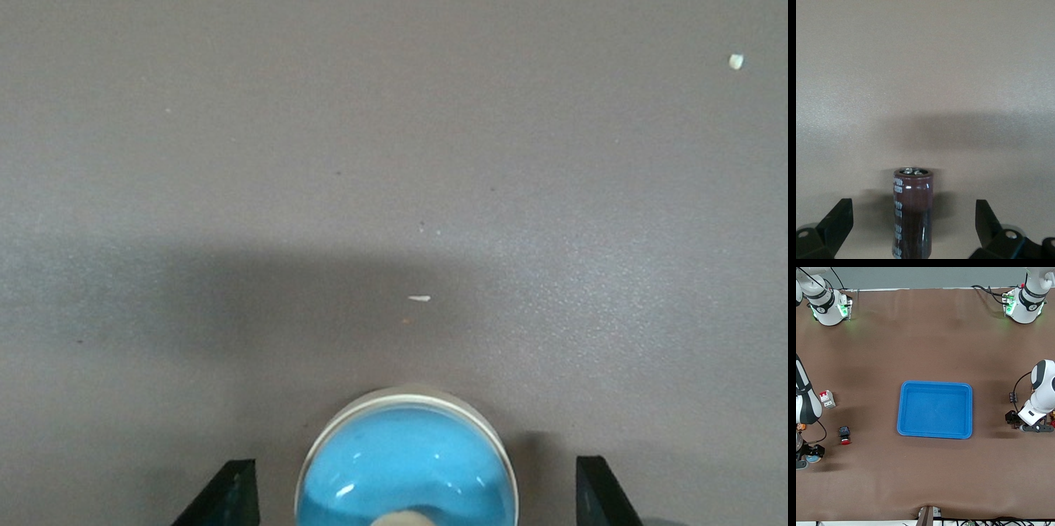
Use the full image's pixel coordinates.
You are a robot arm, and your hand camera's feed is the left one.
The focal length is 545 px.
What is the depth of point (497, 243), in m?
0.169
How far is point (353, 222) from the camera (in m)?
0.168
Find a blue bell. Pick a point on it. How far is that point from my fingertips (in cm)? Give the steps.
Where the fingertips would meet: at (416, 467), depth ≈ 16.4 cm
Blue bell: at (407, 513), depth ≈ 13.0 cm
Ahead = object depth - fingertip depth = 13.0 - 16.4 = -3.4 cm
Right of the fingertips ≈ 0.0 cm
Down from the fingertips ≈ -0.1 cm
Total distance = √(ahead² + right² + down²) = √((-3.4)² + 0.0² + (-0.1)²) = 3.4 cm
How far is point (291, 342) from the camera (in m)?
0.165
